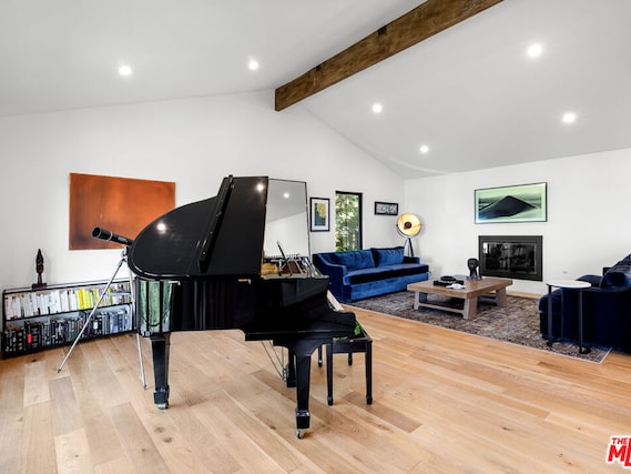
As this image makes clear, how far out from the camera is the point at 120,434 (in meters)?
2.03

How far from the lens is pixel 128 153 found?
4249 mm

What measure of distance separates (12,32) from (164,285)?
1965 millimetres

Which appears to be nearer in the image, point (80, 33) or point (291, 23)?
point (80, 33)

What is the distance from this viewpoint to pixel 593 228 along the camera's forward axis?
575cm

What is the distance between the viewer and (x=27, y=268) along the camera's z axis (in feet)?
11.8

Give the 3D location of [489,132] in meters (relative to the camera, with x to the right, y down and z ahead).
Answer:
(3.07, -1.84, 5.88)

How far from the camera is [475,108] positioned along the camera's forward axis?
538 centimetres

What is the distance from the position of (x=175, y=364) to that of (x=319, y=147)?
486 cm

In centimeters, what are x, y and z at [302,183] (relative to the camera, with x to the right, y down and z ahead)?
(-27, -102, 624)

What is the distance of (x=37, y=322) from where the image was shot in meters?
3.45

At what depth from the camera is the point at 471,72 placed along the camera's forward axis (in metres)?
4.67

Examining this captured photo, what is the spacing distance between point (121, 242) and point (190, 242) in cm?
77

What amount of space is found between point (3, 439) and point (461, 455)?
2.75m

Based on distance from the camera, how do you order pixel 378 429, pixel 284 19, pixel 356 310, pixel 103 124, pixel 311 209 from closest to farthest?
1. pixel 378 429
2. pixel 284 19
3. pixel 103 124
4. pixel 356 310
5. pixel 311 209

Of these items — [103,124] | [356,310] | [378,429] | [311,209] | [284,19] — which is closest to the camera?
[378,429]

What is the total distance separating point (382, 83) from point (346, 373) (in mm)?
4414

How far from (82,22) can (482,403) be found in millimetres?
3981

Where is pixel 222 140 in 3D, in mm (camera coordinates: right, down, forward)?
(-1505, -1552, 5201)

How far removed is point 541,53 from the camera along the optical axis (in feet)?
13.6

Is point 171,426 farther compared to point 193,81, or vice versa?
point 193,81

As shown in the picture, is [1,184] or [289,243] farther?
[289,243]

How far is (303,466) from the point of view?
5.80 ft
